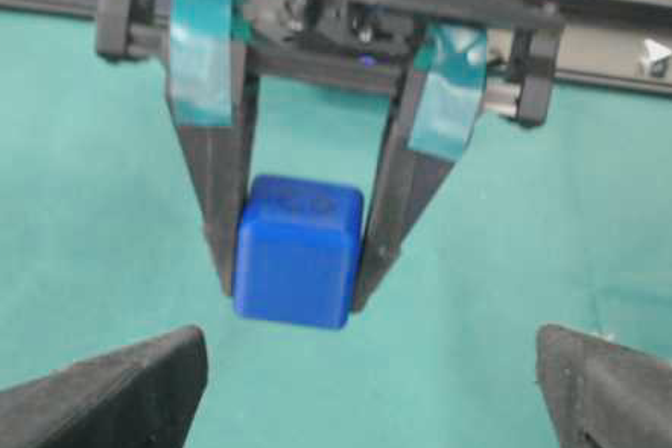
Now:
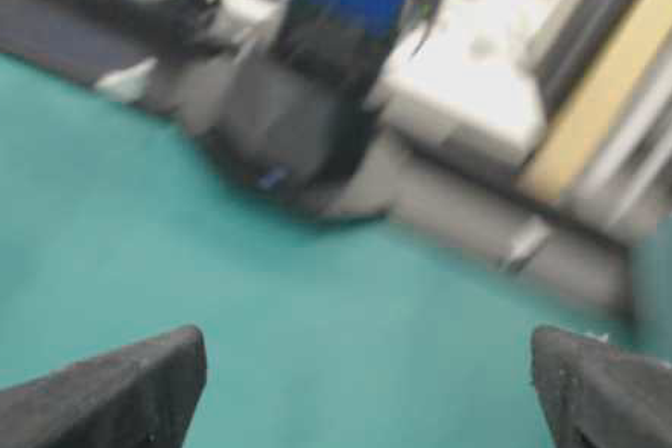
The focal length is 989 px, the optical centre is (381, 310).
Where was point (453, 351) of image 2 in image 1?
[608, 179]
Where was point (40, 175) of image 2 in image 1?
[140, 120]
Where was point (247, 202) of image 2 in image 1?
[351, 91]
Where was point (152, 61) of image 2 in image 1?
out of view
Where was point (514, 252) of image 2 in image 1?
[649, 63]
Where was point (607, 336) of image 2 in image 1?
out of view
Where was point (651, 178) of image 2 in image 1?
out of view
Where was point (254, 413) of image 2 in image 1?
[410, 290]
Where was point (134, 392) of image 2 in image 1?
on the gripper
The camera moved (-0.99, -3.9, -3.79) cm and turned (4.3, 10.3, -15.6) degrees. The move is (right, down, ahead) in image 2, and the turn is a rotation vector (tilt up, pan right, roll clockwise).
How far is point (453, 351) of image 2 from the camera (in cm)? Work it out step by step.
Match in image 1: (608, 179)
Lens distortion: small
Without the rotation = (608, 179) rotated by (-4.3, -10.3, 15.6) degrees = (444, 296)
Shift in y = 296 - 351 = -55 px
Pixels from centre = 296 - 310 = -14 px
Depth = (focal length * move down - pixels from centre * move ahead) / shift = (989 * (-3.9) - (-14) * (-3.79)) / (-55) = (-3857.1 - 53.06) / (-55) = -3910.16 / (-55) = 71.1 cm
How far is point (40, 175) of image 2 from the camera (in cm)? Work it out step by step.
Match in image 1: (140, 120)
Lens distortion: small
Without the rotation = (140, 120) rotated by (-4.3, -10.3, 15.6) degrees = (2, 102)
Shift in y = 102 - 175 = -73 px
Pixels from centre = 102 - 310 = -208 px
Depth = (focal length * move down - pixels from centre * move ahead) / shift = (989 * (-3.9) - (-208) * (-3.79)) / (-73) = (-3857.1 - 788.32) / (-73) = -4645.42 / (-73) = 63.6 cm
